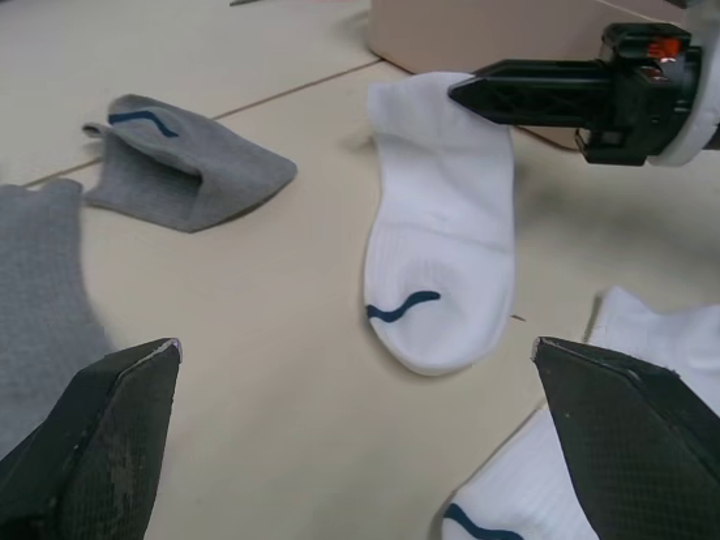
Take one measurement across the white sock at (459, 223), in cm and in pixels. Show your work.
Real span ≈ 8.3 cm
Edge pixels: (375, 223), (513, 223)
Span in the image = 513 − 375 = 138 px
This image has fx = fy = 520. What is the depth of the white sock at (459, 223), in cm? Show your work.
Distance = focal length × real span / span in the image = 520 × 8.3 / 138 = 31.3 cm
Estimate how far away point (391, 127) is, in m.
0.315
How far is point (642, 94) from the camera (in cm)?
23.5
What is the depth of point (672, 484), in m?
0.063
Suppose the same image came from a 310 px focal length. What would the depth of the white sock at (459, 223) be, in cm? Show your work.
Distance = focal length × real span / span in the image = 310 × 8.3 / 138 = 18.6 cm
